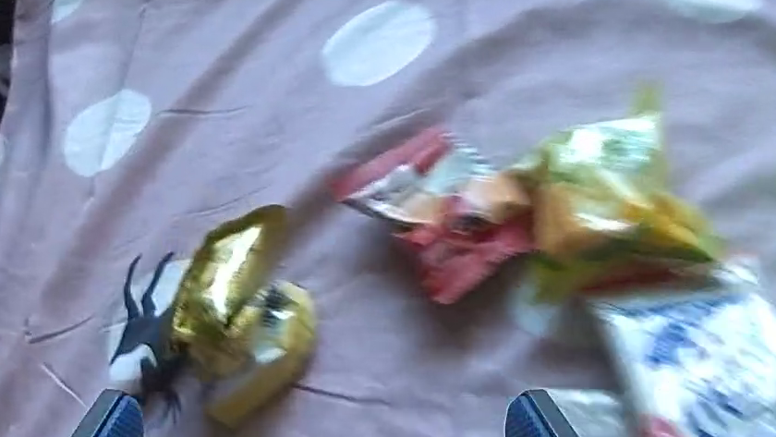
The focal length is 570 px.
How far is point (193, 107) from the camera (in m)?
0.356
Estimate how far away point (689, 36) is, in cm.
24.0
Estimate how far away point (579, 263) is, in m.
0.189
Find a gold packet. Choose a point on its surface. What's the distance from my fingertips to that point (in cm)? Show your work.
Where the fingertips would meet: at (329, 402), depth ≈ 12.9 cm
Gold packet: at (228, 269), depth ≈ 22.0 cm
Forward = object depth − fingertip depth = 22.0 − 12.9 = 9.1 cm
Right of the fingertips ≈ -3.9 cm
Down from the fingertips ≈ -2.7 cm
Distance = √(forward² + right² + down²) = √(9.1² + (-3.9)² + (-2.7)²) = 10.3 cm
